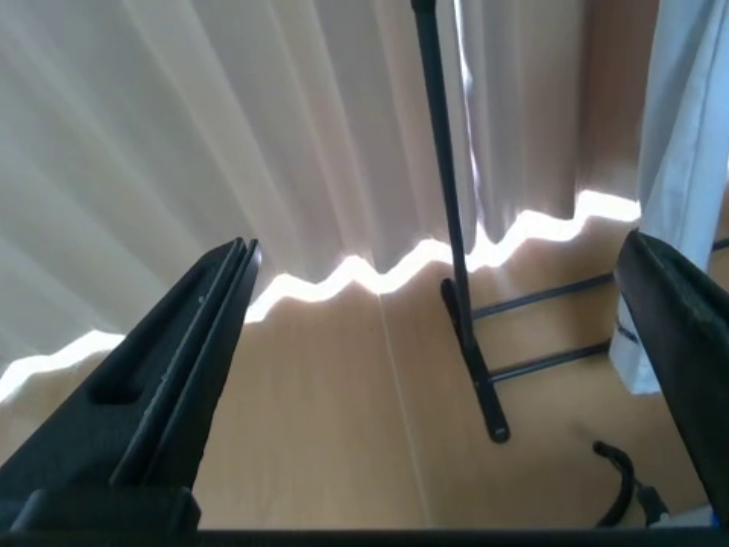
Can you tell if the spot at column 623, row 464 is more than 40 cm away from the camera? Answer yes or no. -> yes
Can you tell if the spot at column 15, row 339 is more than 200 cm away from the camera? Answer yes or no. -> no
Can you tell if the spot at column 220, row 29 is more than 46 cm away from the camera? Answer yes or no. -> yes
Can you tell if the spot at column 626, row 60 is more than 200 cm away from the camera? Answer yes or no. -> no
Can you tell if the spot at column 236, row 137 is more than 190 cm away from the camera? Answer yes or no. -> no
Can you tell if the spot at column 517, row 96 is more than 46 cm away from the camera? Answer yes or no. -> yes
